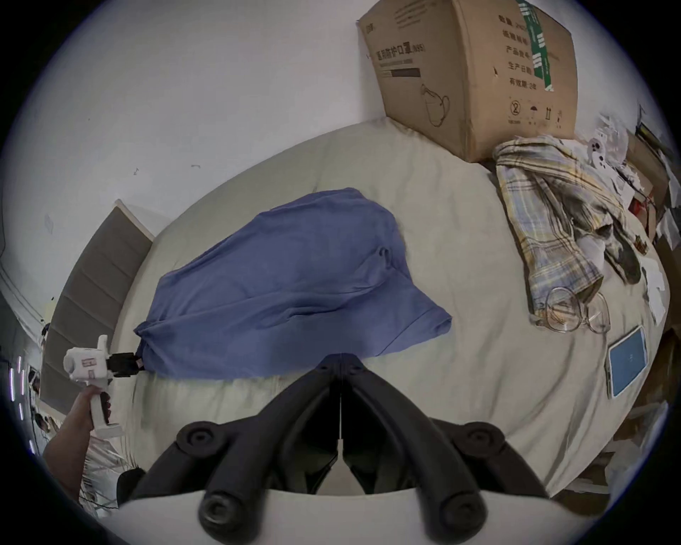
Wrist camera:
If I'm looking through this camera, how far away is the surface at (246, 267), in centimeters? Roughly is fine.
35 centimeters.

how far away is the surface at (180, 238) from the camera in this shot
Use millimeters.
624 millimeters.

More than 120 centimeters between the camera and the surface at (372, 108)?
No.

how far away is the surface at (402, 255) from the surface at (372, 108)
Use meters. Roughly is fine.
0.84 meters.

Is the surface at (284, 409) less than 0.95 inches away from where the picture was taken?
No.

